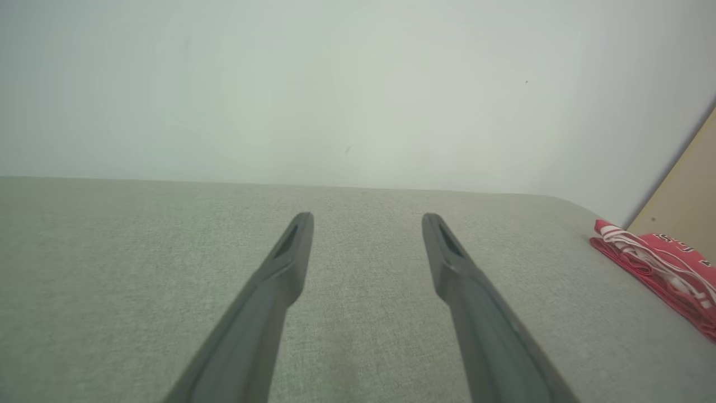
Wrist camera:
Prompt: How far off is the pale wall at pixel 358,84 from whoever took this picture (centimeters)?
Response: Around 47.9 cm.

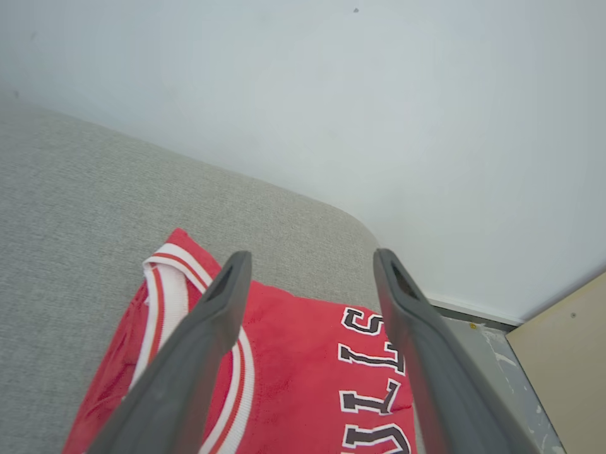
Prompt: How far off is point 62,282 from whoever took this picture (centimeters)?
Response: Around 19.0 cm.

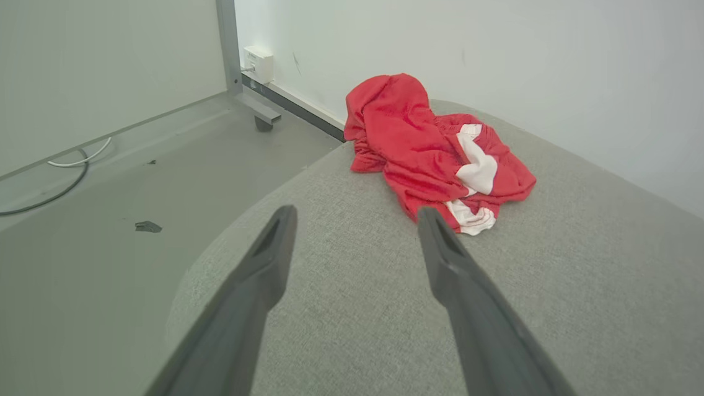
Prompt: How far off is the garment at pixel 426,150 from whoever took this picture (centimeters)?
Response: Around 31.7 cm.

